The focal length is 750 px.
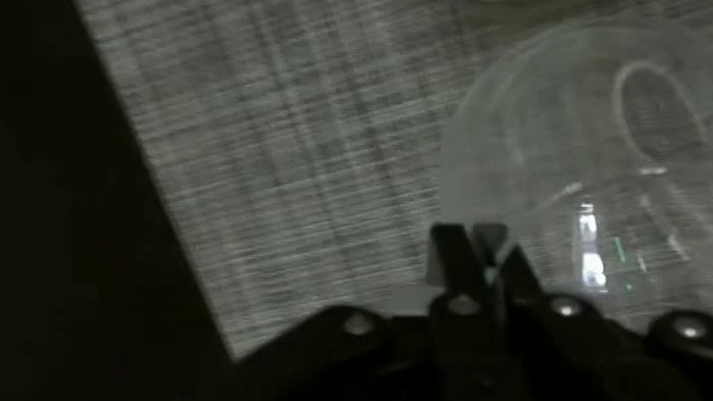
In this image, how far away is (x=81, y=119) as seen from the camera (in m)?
0.339

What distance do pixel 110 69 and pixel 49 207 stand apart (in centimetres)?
8.1

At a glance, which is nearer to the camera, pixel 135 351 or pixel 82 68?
pixel 82 68

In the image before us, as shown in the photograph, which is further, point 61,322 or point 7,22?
point 61,322

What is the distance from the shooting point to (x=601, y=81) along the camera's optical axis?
0.834 feet

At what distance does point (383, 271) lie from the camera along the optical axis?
34.6cm

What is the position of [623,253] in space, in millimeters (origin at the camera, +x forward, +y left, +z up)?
(266, -93, -19)

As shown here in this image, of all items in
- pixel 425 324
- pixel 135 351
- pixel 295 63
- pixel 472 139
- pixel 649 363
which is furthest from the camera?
pixel 135 351

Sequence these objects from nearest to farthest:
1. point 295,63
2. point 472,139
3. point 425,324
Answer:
point 425,324
point 472,139
point 295,63

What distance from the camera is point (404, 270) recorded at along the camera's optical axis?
0.345 m

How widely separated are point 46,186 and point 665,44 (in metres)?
0.277

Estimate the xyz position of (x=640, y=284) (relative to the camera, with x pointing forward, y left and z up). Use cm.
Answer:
(27.1, -10.1, -3.0)

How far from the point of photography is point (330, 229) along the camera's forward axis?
0.342 metres

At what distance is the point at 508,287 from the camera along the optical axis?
0.139m

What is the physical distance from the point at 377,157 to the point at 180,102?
0.091m

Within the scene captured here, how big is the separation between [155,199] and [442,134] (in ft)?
0.451

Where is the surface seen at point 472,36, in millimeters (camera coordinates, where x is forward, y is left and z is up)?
(300, -46, 66)

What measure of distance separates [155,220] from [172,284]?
0.113 feet

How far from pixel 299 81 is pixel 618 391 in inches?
9.41

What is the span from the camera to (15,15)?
1.065 ft

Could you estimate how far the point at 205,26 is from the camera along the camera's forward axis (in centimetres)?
31.4

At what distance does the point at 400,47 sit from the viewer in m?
0.306

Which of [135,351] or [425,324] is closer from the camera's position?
[425,324]
